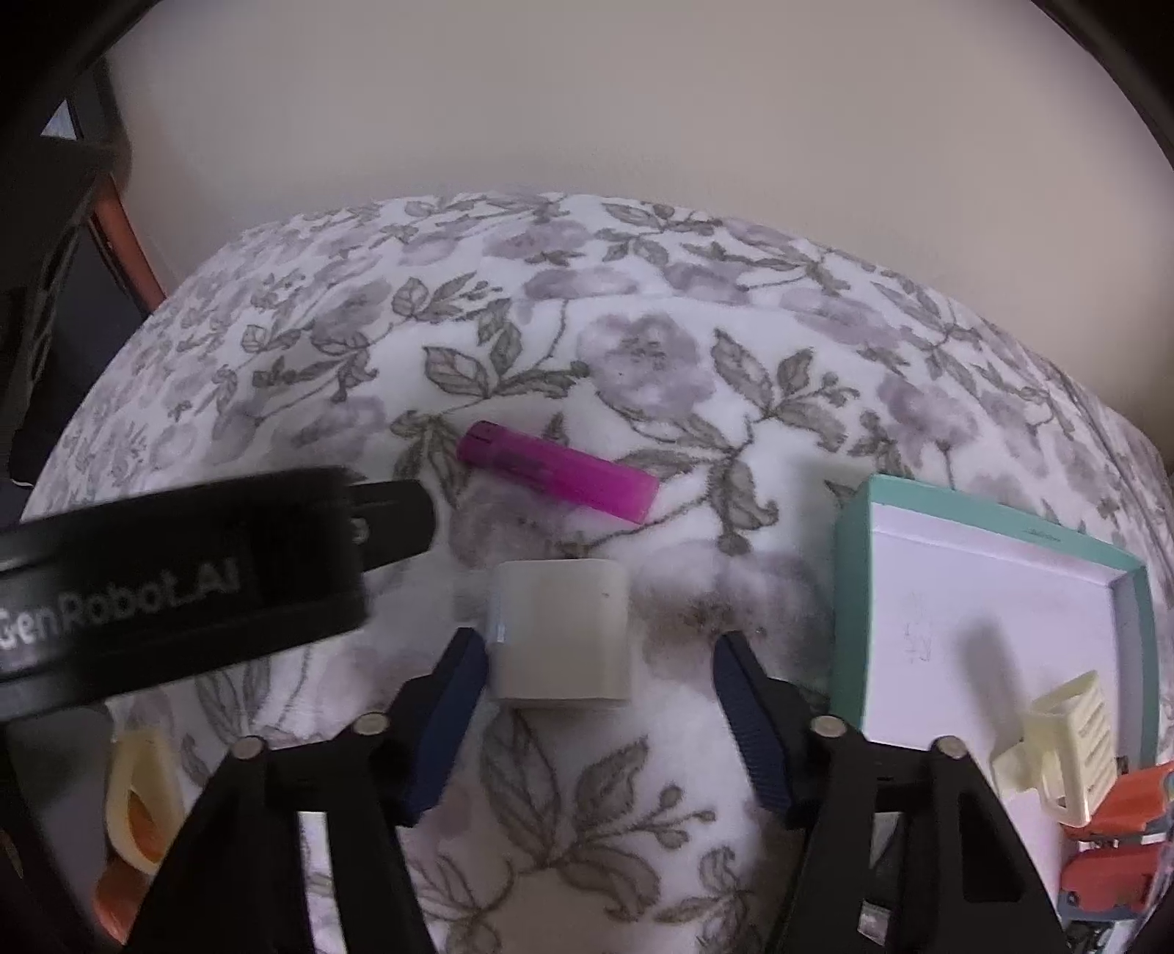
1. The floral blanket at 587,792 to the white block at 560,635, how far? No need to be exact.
0.05 metres
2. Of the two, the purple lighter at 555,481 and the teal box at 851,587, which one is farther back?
The purple lighter
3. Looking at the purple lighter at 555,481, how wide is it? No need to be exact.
0.02 metres
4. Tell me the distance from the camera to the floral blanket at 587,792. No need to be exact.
0.12 metres
